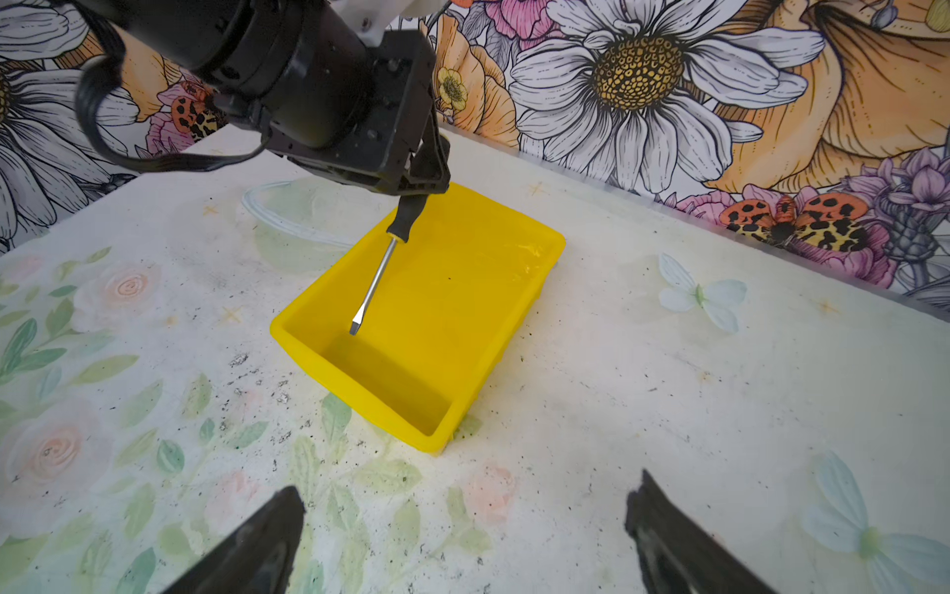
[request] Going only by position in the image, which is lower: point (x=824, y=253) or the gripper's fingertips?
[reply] the gripper's fingertips
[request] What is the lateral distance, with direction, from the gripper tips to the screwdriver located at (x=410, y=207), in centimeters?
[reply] left by 3.6 cm
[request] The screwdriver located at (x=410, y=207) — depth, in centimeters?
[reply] 23.3 cm
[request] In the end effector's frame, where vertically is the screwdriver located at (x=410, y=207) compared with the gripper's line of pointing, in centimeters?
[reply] up by 4.4 cm
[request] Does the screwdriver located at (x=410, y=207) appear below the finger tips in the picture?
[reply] no
